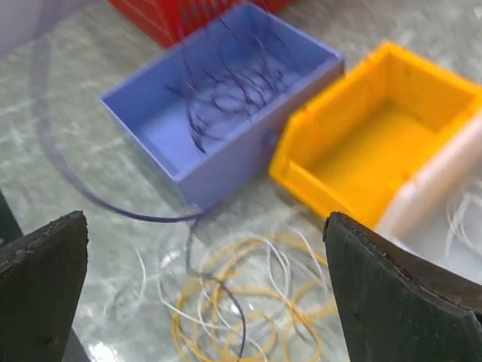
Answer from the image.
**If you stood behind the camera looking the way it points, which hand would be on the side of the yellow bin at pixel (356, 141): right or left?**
Right.

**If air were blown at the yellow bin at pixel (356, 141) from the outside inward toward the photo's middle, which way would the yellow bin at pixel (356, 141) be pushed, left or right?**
Left.

